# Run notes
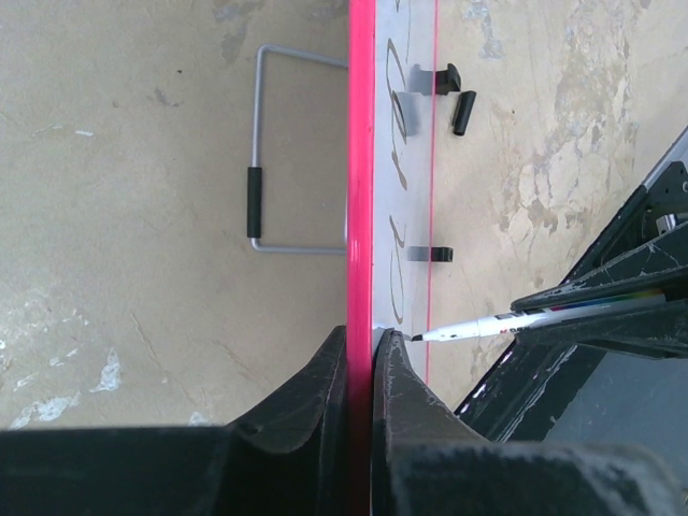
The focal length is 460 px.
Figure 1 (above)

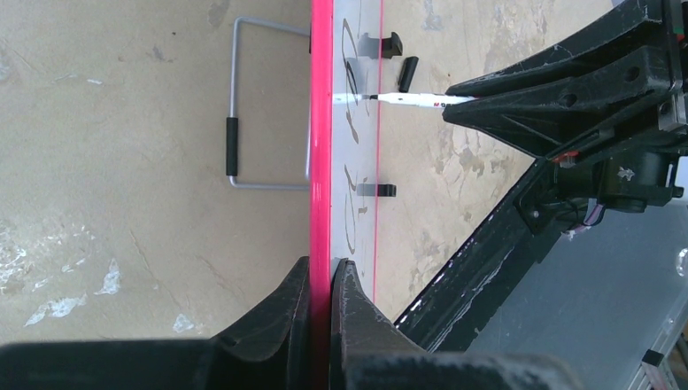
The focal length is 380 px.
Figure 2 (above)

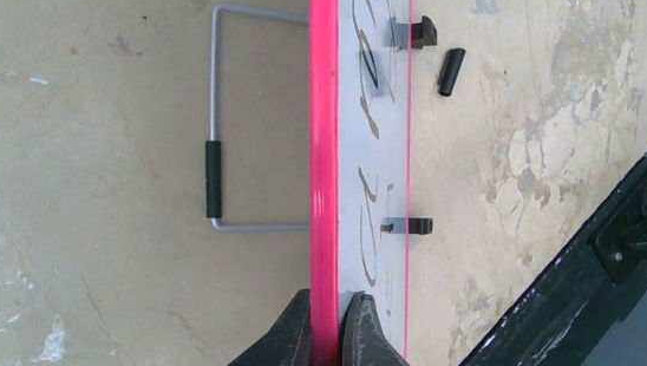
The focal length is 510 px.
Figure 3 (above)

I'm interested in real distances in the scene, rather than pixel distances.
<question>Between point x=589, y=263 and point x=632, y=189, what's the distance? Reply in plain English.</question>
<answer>The actual distance between point x=589, y=263 and point x=632, y=189 is close to 10.0 centimetres.</answer>
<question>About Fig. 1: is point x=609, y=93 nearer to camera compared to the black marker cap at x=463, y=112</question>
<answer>no</answer>
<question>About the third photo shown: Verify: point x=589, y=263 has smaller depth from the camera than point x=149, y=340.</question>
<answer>no</answer>
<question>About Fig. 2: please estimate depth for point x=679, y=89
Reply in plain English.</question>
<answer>Point x=679, y=89 is at a depth of 18.5 centimetres.</answer>
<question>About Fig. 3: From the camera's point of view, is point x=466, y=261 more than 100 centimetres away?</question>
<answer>no</answer>
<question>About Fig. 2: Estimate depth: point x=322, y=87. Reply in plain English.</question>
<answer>The z-distance from the camera to point x=322, y=87 is 10.5 centimetres.</answer>
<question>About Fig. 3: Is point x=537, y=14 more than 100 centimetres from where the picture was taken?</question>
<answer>no</answer>
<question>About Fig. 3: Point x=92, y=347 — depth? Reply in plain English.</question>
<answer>The distance from the camera to point x=92, y=347 comes out to 32.6 centimetres.</answer>
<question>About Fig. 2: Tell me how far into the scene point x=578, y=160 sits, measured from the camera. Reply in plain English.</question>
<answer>Relative to the camera, point x=578, y=160 sits at a depth of 25.8 centimetres.</answer>
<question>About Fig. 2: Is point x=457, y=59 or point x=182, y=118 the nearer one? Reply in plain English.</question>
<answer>Comparing point x=457, y=59 with point x=182, y=118, the nearer to the camera is point x=182, y=118.</answer>
